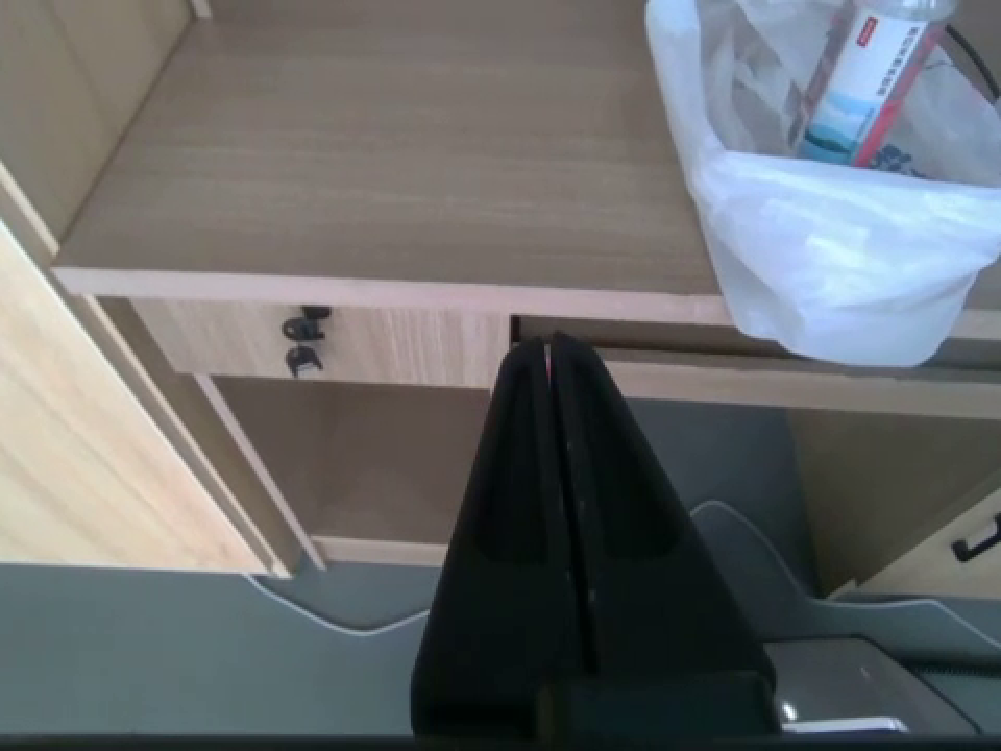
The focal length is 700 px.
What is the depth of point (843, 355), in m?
0.42
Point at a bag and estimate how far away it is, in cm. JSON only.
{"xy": [851, 249], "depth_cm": 38.2}
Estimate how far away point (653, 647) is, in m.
0.07
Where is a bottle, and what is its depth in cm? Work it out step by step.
Pixel: (843, 82)
Edges: (827, 50), (906, 93)
Size in the image = sqrt((906 - 827)**2 + (93 - 50)**2) = 90 px
True size ~ 5.3 cm
Distance = focal length * true size / size in the image = 700 * 5.3 / 90 = 41.2 cm
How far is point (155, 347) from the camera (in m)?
0.60
